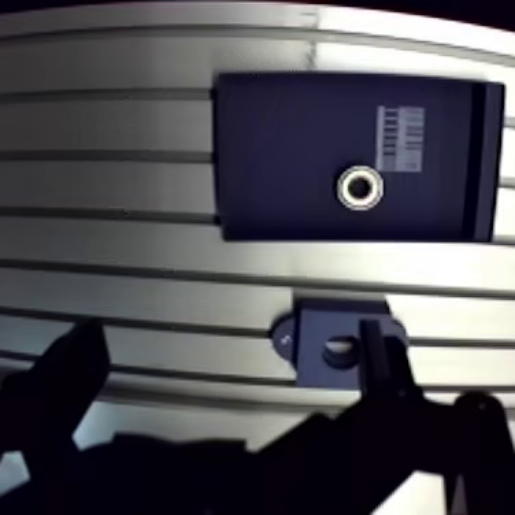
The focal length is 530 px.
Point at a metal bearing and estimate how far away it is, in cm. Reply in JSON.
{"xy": [359, 188], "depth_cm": 40.0}
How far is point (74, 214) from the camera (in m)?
0.411
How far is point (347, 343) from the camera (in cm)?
45.6
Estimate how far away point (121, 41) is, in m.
0.358
